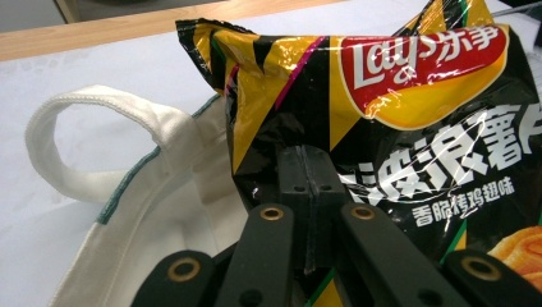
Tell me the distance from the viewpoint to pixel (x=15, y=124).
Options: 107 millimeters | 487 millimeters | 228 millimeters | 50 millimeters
228 millimeters
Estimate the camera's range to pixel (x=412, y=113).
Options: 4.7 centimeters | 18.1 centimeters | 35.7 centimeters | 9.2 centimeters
9.2 centimeters
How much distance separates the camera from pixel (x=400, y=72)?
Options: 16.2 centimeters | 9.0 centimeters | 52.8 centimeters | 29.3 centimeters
9.0 centimeters
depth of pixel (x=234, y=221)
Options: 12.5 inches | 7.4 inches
7.4 inches
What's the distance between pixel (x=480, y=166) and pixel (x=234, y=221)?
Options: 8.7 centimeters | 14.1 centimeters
14.1 centimeters
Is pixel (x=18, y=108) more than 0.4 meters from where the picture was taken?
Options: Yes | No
No
